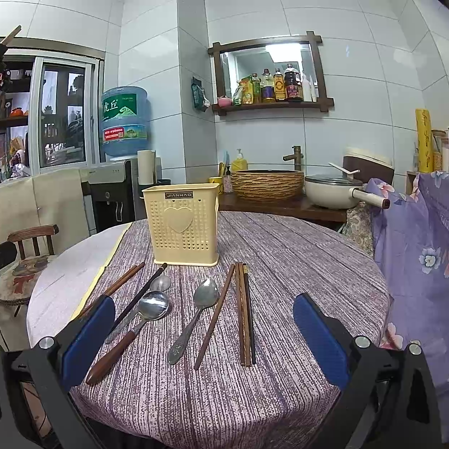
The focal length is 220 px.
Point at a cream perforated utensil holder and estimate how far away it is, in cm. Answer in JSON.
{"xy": [181, 213], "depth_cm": 40.3}
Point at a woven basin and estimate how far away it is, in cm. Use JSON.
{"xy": [257, 185], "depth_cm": 94.9}
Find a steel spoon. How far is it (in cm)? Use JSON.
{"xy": [205, 297], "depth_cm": 31.1}
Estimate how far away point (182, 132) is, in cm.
107.0
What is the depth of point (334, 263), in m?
0.394
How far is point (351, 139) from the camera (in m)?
0.993
